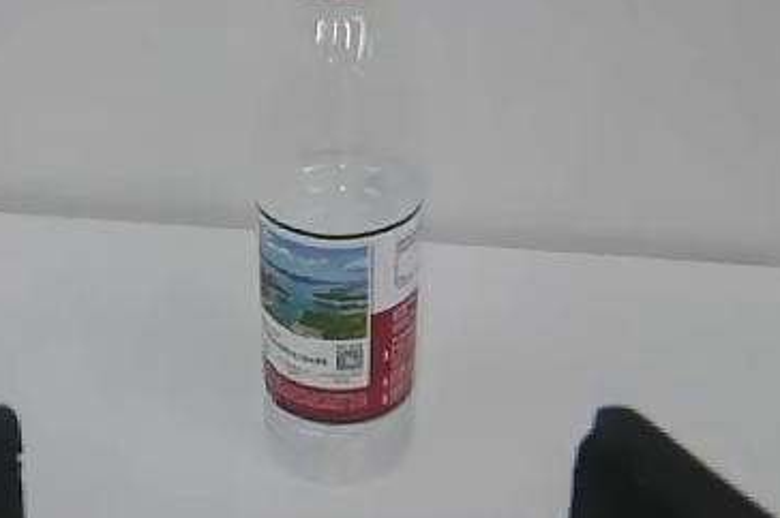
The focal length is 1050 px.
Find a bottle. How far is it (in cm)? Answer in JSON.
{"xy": [341, 180], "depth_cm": 36.0}
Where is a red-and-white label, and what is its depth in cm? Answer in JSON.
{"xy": [341, 298], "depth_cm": 37.9}
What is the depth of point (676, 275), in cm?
55.8
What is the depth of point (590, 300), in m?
0.540
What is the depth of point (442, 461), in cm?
44.6
